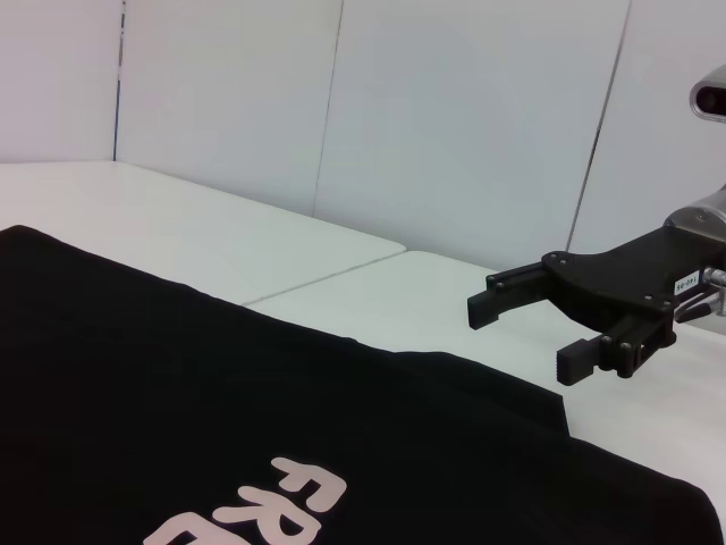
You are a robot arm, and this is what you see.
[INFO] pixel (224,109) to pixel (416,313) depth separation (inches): 13.9
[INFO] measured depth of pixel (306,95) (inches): 37.7
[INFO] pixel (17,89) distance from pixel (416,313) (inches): 26.4
